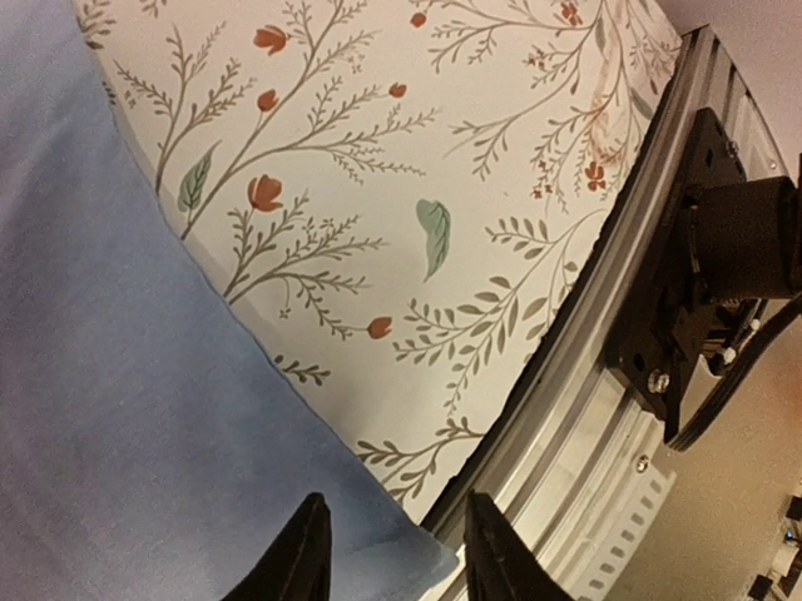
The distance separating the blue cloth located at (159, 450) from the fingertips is 3.0 inches.
